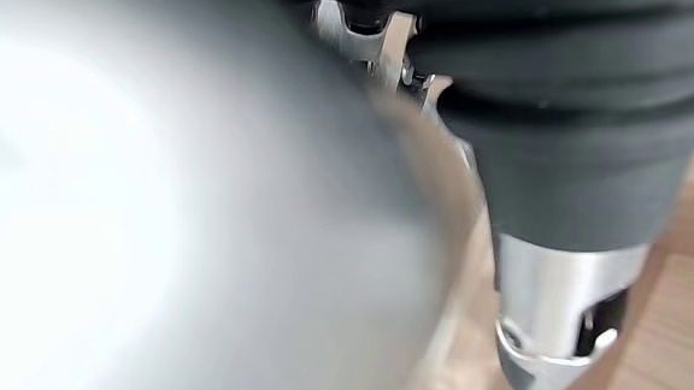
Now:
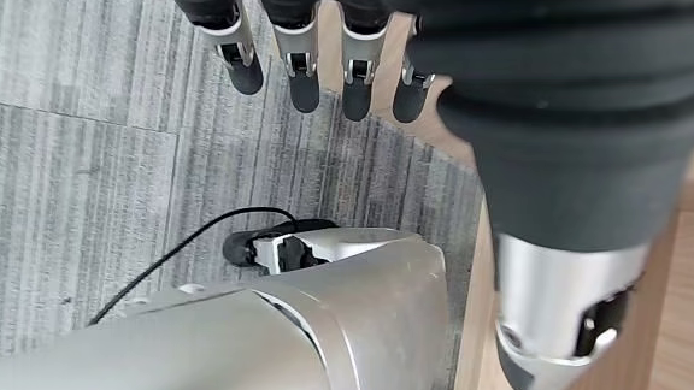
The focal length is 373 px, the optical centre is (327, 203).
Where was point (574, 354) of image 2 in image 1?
on the gripper
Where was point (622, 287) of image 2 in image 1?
on the gripper
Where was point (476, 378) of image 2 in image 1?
[430, 356]
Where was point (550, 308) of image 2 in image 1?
on the gripper
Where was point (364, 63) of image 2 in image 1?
on the gripper
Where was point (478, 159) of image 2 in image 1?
on the gripper
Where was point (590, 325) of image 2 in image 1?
on the gripper
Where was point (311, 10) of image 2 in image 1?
on the gripper
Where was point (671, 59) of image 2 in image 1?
on the gripper
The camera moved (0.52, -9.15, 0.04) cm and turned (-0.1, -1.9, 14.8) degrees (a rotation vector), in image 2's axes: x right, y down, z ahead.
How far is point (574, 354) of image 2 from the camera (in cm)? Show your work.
Match in image 1: it moves with the camera, so can't triangulate
Depth ≈ 7.2 cm
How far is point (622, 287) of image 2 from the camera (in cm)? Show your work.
Match in image 1: it moves with the camera, so can't triangulate
Depth ≈ 6.3 cm
